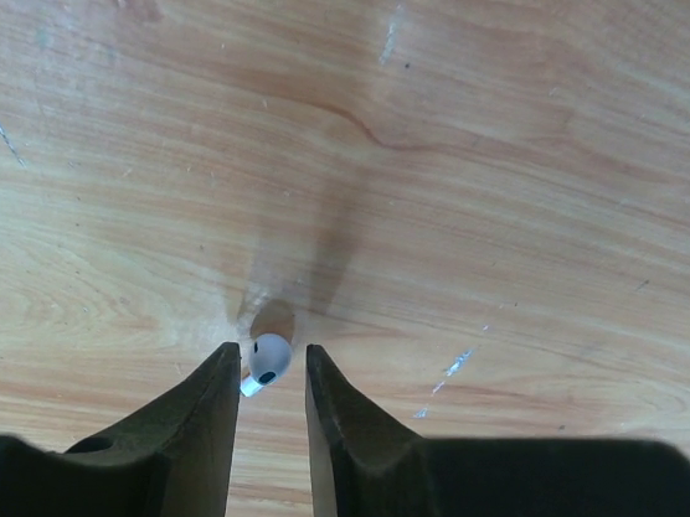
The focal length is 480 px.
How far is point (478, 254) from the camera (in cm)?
13.9
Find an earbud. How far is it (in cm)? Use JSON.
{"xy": [269, 358], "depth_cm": 14.8}
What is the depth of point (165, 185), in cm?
12.0
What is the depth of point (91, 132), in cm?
11.0
